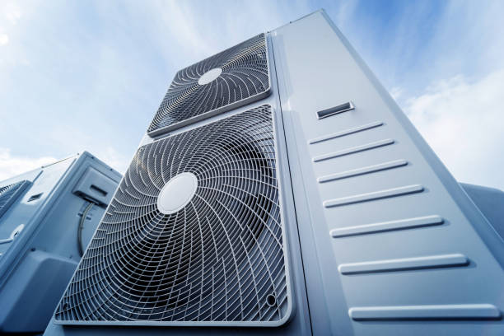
deeper of the spot at pixel column 216, row 234 and the spot at pixel column 241, row 141	The spot at pixel column 241, row 141.
the louvered vent at column 190, row 234 depth	0.545 m.
dist the white fan hub at column 177, row 193 to the louvered vent at column 190, row 234	0.129 m.
spatial distance the spot at pixel column 156, row 267 to the rectangular vent slot at column 335, row 110	0.542 m.
the rectangular vent slot at column 335, row 110 distance to camera	0.591 m.
sensor-to-white fan hub at column 177, row 193 distance	0.628 m.
